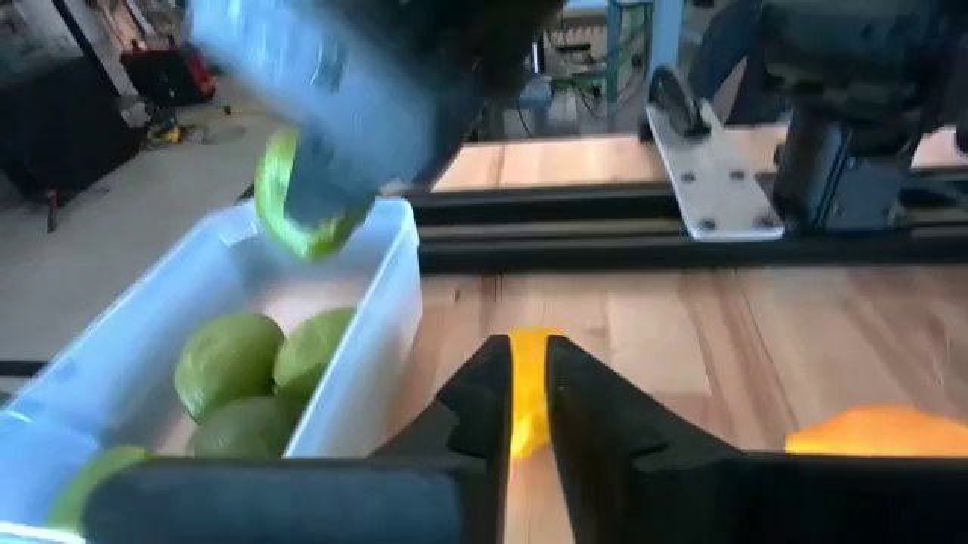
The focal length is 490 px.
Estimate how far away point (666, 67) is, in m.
0.400
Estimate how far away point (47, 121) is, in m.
2.533
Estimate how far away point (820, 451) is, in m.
0.171
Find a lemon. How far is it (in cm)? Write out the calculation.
Position in the image: (527, 396)
Edge pixels: (534, 328), (534, 452)
Apparent span = 452 - 328 = 124 px
Physical span ≈ 5.1 cm
Distance from the camera = focal length × physical span / apparent span = 490 × 5.1 / 124 = 20.2 cm
